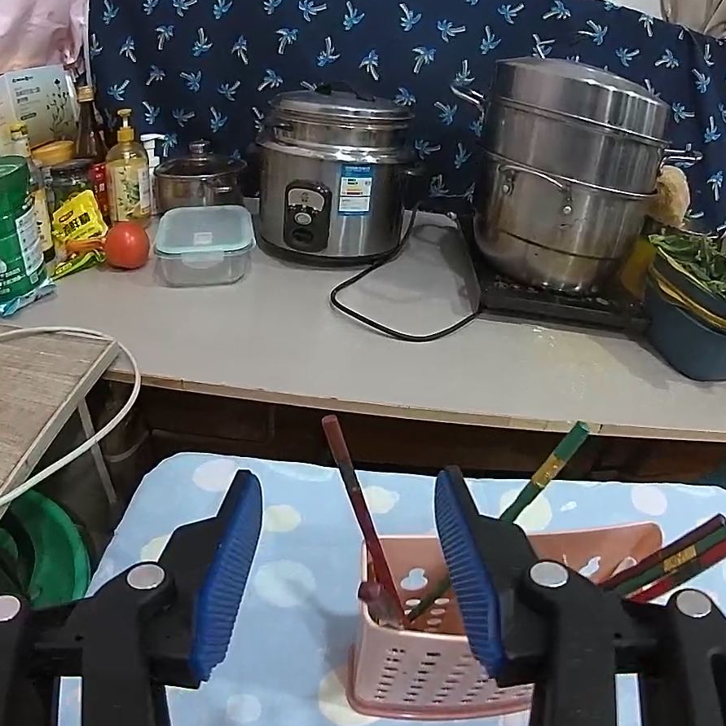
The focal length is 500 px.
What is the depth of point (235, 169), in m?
0.896
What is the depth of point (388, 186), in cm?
74.3
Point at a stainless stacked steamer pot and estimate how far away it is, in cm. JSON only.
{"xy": [578, 175], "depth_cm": 58.1}
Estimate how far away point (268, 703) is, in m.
0.286
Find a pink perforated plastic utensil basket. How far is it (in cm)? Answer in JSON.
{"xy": [431, 644], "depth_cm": 21.1}
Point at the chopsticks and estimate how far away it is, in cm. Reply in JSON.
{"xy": [367, 524], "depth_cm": 24.9}
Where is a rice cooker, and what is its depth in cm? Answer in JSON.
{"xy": [333, 187], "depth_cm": 70.4}
